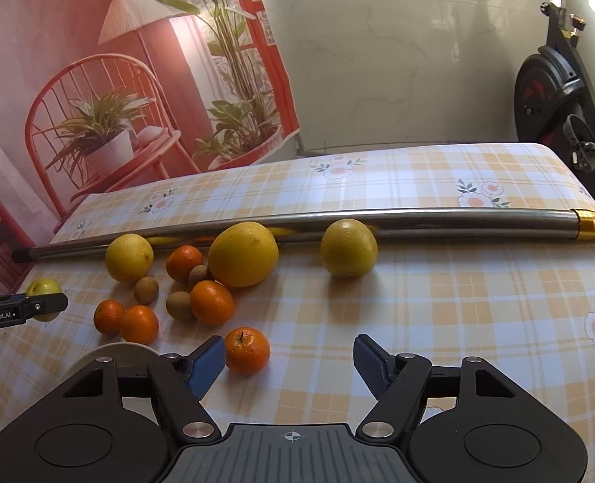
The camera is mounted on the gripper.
Q: Between pixel x=51, y=260 and pixel x=74, y=353, what's closest to the camera? Answer in a sentence.
A: Pixel x=74, y=353 is the nearer one.
Q: From the camera, how far is pixel x=35, y=263? Round it. Tell me briefly.
A: 45 cm, roughly.
Q: Determine whether pixel x=248, y=224 is positioned at a distance of less than 60 cm from the camera. (yes/no)
A: Yes
